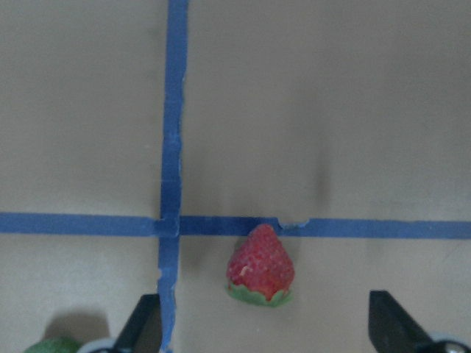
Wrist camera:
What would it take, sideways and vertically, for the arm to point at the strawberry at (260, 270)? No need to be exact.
Left 0 centimetres, then up 2 centimetres

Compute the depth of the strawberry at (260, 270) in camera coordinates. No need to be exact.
15 centimetres

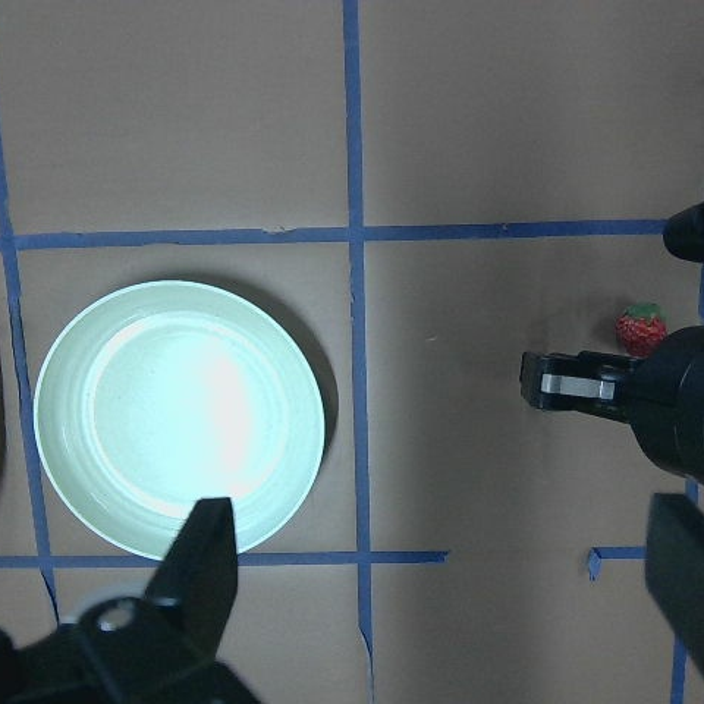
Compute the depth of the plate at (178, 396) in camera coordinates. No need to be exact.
48 centimetres

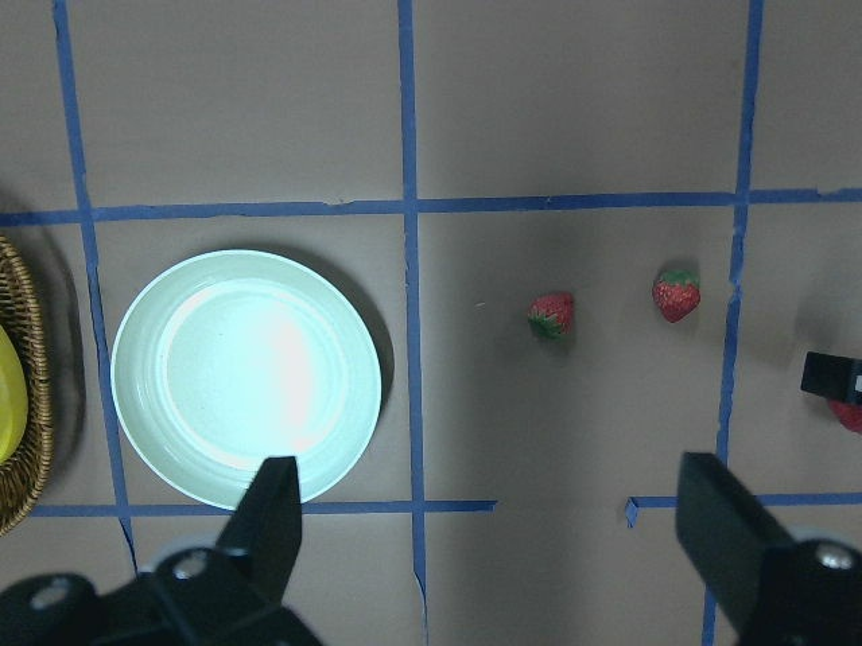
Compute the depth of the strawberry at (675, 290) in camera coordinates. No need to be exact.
44 centimetres

